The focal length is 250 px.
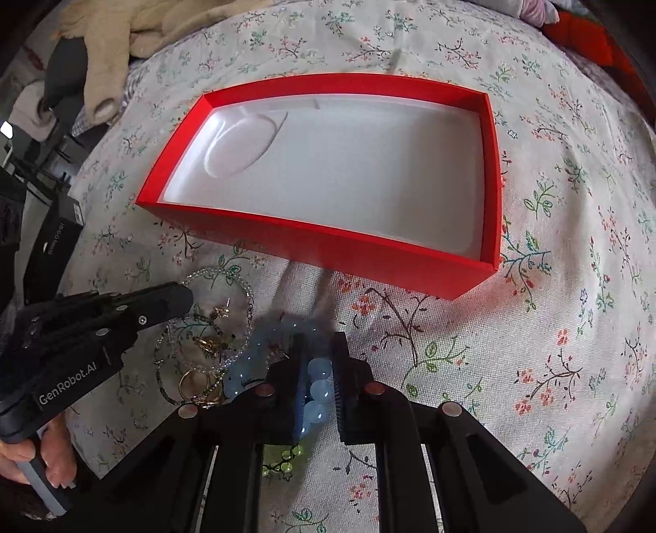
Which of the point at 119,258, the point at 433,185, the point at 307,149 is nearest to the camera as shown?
the point at 433,185

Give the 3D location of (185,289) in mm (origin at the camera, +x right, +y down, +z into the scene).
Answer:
(-85, 8, 142)

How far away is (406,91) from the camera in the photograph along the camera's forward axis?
0.316 feet

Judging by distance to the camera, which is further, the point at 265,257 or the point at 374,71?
the point at 374,71

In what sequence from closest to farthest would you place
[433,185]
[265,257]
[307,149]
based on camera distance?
[433,185]
[307,149]
[265,257]

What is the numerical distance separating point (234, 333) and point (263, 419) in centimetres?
8.1

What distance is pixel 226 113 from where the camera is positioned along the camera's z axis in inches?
5.48

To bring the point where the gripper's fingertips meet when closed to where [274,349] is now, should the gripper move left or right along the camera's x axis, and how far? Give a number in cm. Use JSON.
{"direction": "left", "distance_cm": 2.7}

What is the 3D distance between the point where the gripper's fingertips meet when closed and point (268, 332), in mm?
32

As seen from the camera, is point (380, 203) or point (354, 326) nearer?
point (380, 203)

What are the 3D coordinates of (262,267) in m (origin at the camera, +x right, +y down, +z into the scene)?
(-0.035, -0.006, 0.148)

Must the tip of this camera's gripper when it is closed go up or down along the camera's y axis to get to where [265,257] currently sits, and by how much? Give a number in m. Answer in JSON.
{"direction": "up", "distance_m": 0.048}

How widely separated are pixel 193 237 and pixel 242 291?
63 mm

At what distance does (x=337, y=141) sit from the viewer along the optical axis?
0.113 m

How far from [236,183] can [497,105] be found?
0.220 m

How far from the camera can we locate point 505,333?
0.099 metres

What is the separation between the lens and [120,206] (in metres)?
0.195

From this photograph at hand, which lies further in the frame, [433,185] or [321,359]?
[321,359]

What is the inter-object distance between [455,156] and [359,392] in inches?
4.02

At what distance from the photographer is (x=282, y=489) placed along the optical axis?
0.100 metres

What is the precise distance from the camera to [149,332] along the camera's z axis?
152mm

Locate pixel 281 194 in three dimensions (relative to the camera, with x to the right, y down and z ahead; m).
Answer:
(-0.018, -0.039, 0.113)

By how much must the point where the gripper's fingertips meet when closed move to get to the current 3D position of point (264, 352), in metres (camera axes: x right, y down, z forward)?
(-0.033, 0.006, 0.005)

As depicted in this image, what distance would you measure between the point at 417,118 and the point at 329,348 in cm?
12.4

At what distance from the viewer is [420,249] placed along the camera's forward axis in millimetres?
71

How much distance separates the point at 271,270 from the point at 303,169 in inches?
2.41

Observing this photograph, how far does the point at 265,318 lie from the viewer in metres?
0.139
